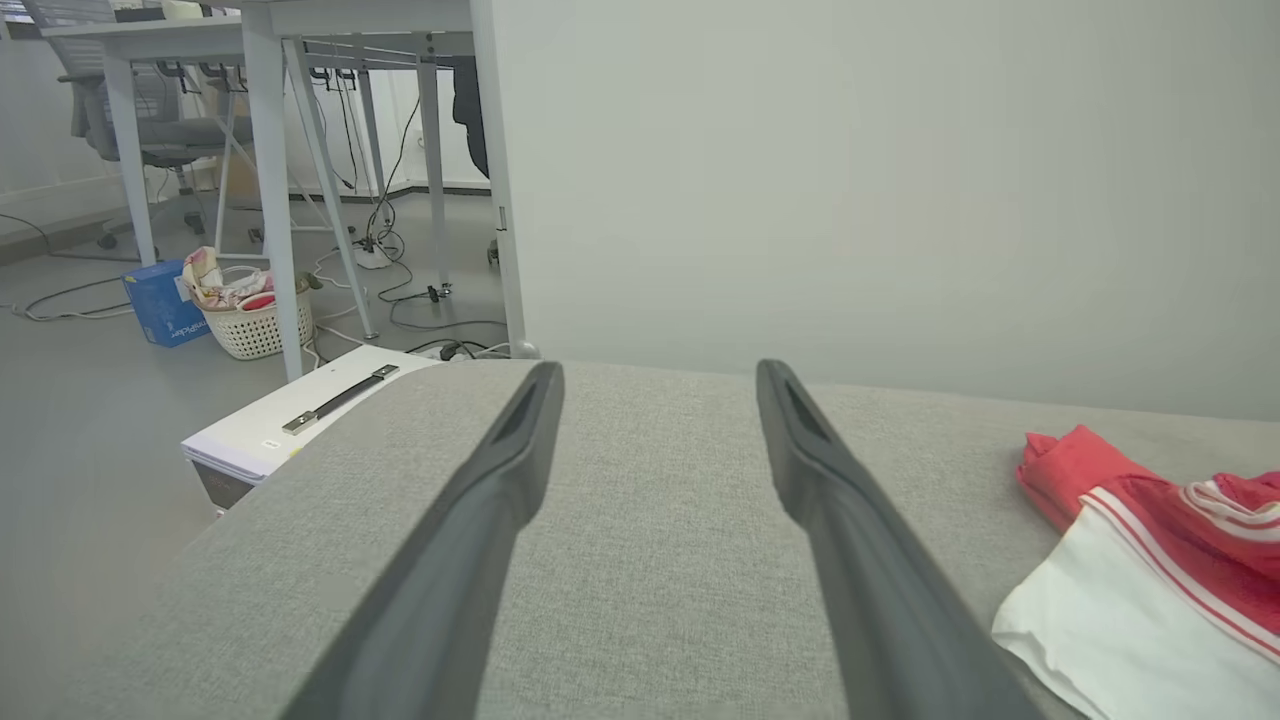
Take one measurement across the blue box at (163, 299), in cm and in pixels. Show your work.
Real size: about 20.8 cm
Opposite edges: (151, 266), (180, 343)
Apparent size = sqrt((180 - 151)^2 + (343 - 266)^2) = 82 px
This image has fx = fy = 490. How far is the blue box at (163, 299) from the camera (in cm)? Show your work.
Distance from the camera = focal length * real size / apparent size = 490 * 20.8 / 82 = 124.3 cm
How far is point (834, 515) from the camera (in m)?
0.07
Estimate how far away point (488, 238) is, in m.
2.20
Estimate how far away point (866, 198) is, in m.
0.57
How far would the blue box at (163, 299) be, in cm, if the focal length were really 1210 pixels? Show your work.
Distance from the camera = focal length * real size / apparent size = 1210 * 20.8 / 82 = 306.9 cm
